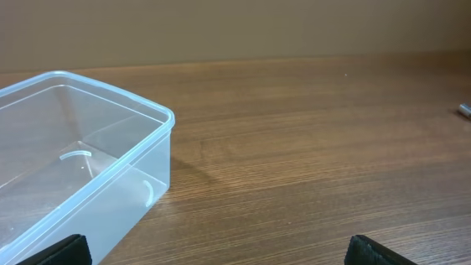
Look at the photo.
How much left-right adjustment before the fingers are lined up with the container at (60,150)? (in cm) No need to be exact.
Left: 21 centimetres
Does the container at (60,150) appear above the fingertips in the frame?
Yes
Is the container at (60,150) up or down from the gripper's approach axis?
Down
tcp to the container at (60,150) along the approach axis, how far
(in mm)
254 millimetres
